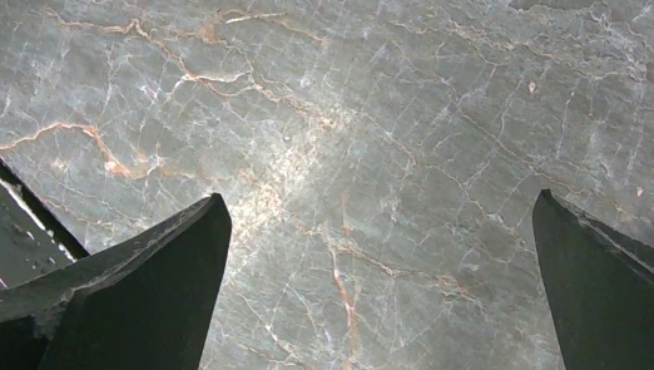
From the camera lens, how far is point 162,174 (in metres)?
0.310

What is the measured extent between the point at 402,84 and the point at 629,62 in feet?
0.378

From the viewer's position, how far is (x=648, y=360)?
83 mm

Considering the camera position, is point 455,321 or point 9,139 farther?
point 9,139

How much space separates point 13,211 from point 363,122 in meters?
0.209

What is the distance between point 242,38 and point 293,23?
0.100 ft

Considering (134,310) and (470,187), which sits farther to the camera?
(470,187)

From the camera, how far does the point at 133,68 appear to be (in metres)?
0.320

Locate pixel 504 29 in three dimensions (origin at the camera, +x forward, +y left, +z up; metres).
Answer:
(0.269, -0.093, 0.081)

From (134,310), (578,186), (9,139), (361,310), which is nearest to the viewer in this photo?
(134,310)

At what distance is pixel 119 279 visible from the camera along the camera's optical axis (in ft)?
0.310

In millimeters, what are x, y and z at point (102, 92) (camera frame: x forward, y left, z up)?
(323, 128, 54)

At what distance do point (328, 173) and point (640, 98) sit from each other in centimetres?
16.3

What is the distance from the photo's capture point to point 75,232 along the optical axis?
0.321 metres

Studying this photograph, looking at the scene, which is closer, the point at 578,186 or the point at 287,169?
the point at 578,186

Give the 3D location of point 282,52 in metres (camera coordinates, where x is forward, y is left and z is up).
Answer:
(0.298, 0.024, 0.073)

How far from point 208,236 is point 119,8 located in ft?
0.784

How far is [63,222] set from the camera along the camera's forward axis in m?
0.323

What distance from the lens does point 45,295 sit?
8.8 centimetres

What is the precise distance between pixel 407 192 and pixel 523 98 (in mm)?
76

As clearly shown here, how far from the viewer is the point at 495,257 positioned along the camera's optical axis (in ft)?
0.867

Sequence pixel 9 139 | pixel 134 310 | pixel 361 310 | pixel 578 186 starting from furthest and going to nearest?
pixel 9 139, pixel 361 310, pixel 578 186, pixel 134 310

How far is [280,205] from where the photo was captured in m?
0.293
